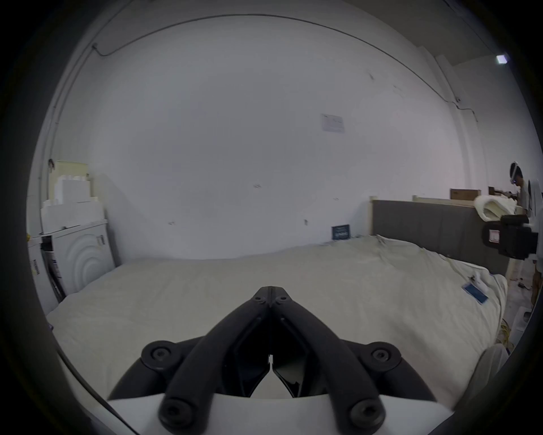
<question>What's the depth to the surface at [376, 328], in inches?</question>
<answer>Maybe 12.8 in.</answer>
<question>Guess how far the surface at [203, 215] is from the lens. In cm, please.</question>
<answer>The camera is 105.2 cm from the surface at [203, 215].</answer>
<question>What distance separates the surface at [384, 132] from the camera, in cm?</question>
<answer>Maybe 122.5 cm.</answer>
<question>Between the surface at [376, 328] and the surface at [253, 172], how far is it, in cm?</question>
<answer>Straight line: 107.2 cm.</answer>
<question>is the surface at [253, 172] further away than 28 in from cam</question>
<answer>yes</answer>
